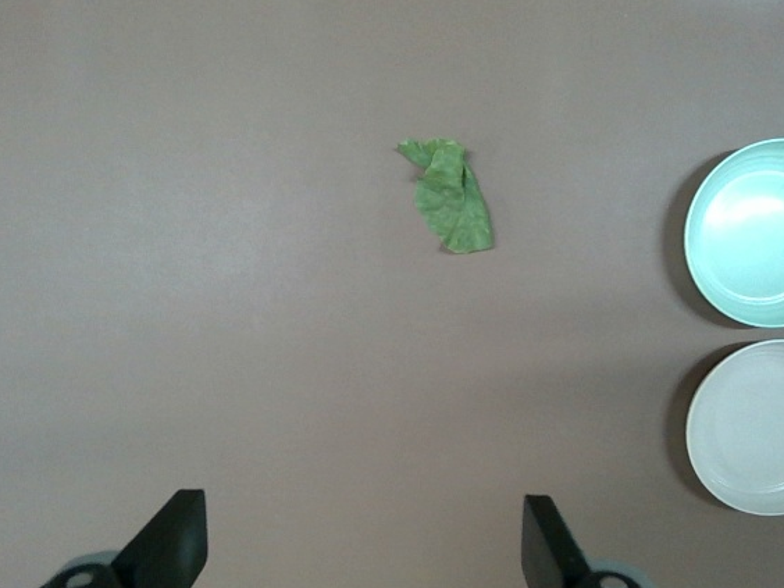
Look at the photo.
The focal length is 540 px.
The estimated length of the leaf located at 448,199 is 0.123 meters.
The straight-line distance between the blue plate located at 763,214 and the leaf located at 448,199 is 0.344 meters.
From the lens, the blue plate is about 0.580 meters away.
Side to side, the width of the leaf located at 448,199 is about 0.068 meters.
